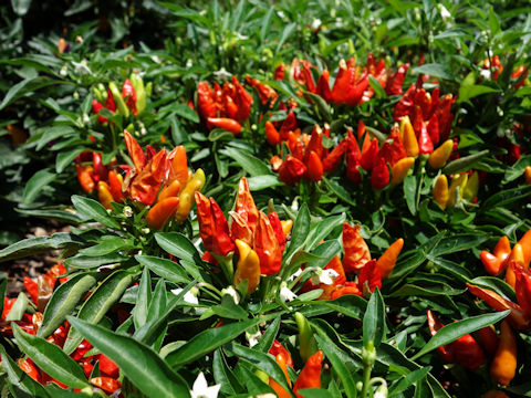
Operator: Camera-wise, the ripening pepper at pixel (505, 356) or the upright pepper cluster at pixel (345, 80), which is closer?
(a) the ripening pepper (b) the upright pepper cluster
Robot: a
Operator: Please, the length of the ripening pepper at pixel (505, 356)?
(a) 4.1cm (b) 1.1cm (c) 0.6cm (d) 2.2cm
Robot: a
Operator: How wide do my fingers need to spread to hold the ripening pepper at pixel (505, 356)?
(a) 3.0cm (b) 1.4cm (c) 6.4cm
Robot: b
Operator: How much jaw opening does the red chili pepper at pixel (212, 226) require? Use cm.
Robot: 1.8cm
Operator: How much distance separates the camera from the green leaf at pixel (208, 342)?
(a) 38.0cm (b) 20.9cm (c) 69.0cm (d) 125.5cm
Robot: a
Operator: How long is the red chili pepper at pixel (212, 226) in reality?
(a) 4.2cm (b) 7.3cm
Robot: a
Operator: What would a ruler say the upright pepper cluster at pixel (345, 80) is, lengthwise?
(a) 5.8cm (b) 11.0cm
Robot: b
